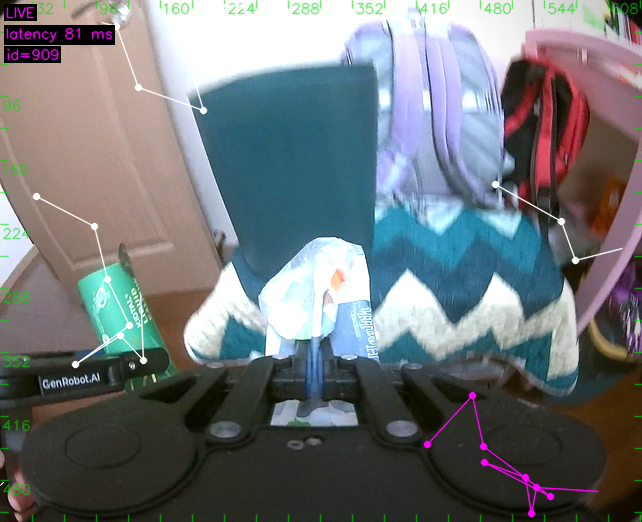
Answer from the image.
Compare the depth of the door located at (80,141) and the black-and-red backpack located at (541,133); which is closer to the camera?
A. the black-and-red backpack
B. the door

A.

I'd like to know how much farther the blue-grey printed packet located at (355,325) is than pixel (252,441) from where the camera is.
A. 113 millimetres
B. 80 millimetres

B.

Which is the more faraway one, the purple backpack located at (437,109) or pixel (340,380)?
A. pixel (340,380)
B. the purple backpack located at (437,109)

B.

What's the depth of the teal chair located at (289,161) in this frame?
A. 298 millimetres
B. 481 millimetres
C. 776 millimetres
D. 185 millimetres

A.

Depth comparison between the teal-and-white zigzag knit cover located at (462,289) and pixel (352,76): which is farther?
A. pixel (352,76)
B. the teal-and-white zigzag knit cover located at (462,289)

B.

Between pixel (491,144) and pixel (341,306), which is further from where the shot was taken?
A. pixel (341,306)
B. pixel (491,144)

B.

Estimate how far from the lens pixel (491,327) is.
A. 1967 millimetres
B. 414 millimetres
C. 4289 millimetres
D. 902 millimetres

B.

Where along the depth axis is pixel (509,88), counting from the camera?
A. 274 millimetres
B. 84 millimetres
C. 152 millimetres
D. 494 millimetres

D.

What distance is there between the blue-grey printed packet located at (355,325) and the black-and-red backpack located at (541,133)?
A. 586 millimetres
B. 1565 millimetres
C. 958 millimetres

A.

